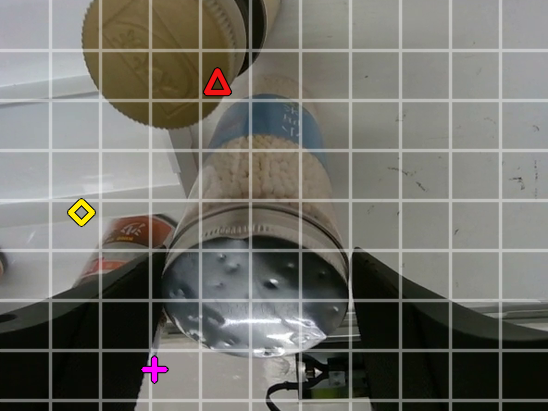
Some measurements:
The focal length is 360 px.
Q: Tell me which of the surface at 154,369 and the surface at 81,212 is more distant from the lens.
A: Looks like the surface at 154,369.
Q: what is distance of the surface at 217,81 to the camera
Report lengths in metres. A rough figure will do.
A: Its depth is about 0.07 m.
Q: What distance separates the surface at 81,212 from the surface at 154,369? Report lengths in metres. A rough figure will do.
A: It comes to 0.21 m.
